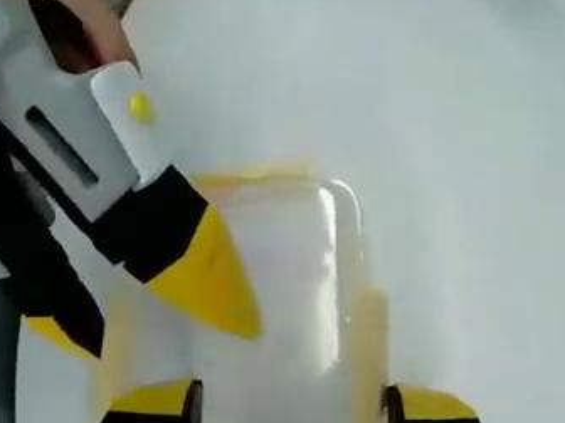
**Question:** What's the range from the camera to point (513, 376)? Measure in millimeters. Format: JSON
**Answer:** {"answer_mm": 157}

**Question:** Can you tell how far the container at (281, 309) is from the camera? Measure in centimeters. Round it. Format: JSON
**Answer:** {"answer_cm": 20}

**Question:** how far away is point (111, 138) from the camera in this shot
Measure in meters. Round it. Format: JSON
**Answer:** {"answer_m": 0.07}

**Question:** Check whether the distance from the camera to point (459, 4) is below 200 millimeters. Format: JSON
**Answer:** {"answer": false}

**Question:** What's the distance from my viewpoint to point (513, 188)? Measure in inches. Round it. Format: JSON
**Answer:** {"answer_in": 8}

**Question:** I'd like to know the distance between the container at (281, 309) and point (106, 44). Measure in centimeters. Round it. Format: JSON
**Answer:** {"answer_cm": 17}

